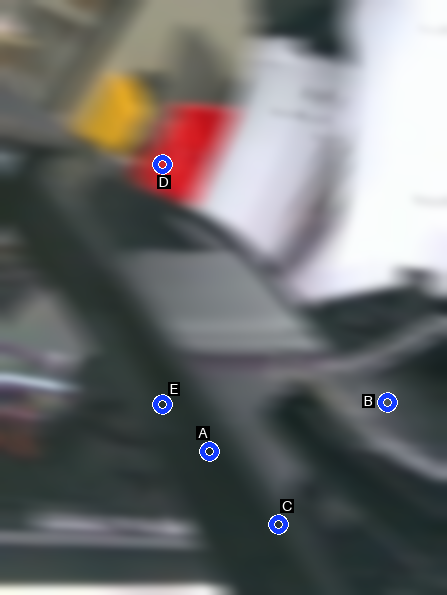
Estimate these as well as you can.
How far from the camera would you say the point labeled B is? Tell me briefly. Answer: 12.1 cm from the camera.
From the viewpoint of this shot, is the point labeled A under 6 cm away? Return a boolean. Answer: False
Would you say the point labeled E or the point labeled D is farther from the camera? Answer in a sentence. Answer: It's the point labeled D.
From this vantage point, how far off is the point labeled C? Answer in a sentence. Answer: That's 8.1 cm.
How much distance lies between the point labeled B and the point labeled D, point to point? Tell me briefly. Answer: Estimated: 76.0 cm.
